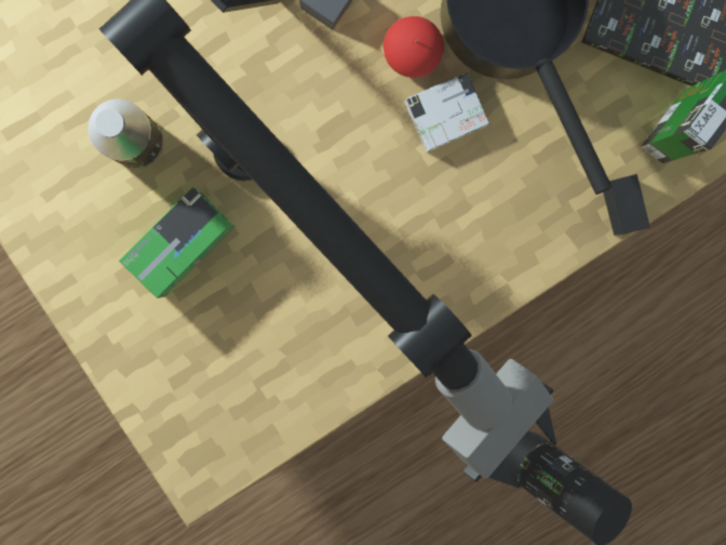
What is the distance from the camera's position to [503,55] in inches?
59.33

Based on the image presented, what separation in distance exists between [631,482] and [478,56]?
112.8 centimetres

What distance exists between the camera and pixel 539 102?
151.3cm

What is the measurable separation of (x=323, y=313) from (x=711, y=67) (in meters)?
0.576

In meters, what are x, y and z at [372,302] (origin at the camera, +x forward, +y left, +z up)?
(1.119, -0.009, -0.028)

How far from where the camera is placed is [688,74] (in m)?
1.497

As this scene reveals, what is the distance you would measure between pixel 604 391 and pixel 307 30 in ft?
3.479

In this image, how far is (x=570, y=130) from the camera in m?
1.406

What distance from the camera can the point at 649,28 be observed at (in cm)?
149.4

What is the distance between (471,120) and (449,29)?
0.115m

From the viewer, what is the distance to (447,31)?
146.7cm

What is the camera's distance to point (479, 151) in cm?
151.0

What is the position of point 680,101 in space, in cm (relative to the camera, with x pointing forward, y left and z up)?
(148.7, -39.5, 21.3)

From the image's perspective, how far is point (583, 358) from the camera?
2.254 m

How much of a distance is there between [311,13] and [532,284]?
437 millimetres

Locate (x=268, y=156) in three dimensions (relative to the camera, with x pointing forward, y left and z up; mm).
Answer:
(1071, 84, 104)

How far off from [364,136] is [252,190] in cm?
15.6

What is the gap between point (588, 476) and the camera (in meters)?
1.289
